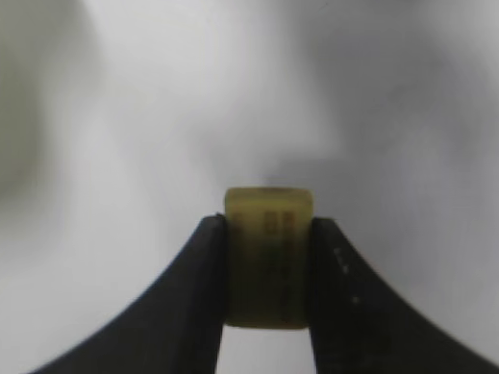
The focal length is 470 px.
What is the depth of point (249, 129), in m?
0.17
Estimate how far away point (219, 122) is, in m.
0.17
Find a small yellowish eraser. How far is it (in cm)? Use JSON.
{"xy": [266, 255], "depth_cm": 11.0}
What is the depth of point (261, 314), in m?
0.11
